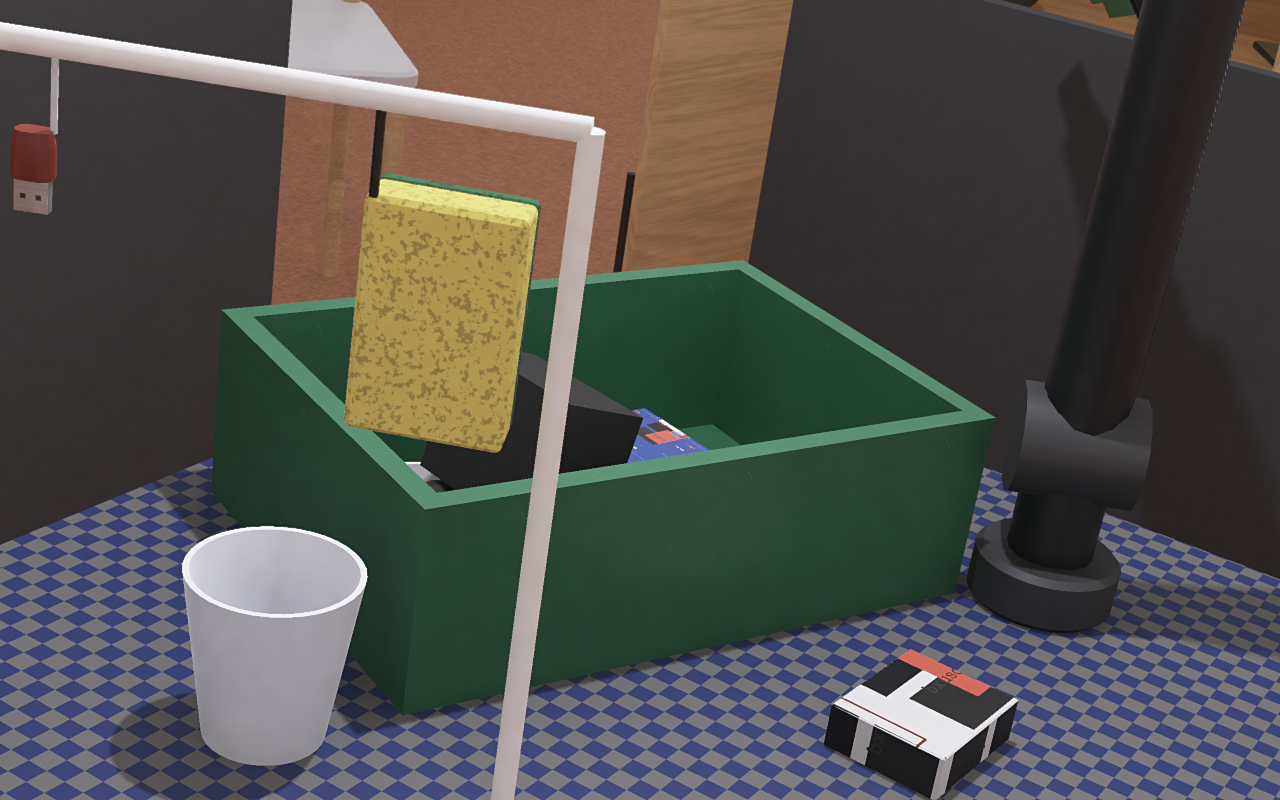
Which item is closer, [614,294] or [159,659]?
[159,659]

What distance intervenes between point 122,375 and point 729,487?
0.730 metres

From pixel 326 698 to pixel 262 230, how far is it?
829mm

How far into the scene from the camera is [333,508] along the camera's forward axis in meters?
1.075

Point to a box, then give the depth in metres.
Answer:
[920, 723], 1.046 metres

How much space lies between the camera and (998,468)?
1761 mm

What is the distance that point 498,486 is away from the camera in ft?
3.341

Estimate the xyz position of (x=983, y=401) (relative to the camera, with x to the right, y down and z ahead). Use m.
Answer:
(0.300, 0.001, 1.752)

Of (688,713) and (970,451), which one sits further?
(970,451)

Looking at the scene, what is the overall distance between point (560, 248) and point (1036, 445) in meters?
2.477

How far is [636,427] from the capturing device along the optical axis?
1128 mm

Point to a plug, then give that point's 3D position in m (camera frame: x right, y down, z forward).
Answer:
[33, 167], at (-0.204, -0.078, 0.675)

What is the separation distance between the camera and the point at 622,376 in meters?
1.348

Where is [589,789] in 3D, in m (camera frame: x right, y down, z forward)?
(-0.025, 0.193, 0.997)

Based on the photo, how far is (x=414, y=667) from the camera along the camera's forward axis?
1024mm

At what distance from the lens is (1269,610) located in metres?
1.277

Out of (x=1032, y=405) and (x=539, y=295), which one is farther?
(x=539, y=295)

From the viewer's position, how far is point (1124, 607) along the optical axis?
1.253 meters

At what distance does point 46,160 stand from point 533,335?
2.076 ft
